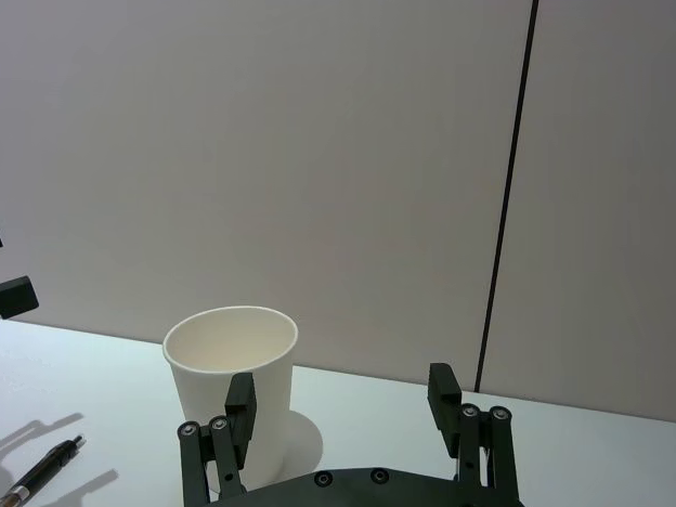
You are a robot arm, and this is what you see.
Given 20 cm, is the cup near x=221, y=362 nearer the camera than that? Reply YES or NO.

NO

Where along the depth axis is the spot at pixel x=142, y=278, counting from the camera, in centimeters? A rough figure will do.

The spot at pixel x=142, y=278 sits about 46 cm away.

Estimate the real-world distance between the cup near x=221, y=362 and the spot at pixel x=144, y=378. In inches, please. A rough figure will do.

~6 in

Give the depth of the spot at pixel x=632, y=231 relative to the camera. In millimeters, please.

Somewhere near 322 mm.

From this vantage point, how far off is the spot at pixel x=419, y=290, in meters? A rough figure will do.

The camera is 0.38 m from the spot at pixel x=419, y=290.

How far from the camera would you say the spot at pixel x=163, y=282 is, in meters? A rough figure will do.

Estimated at 0.45 m.

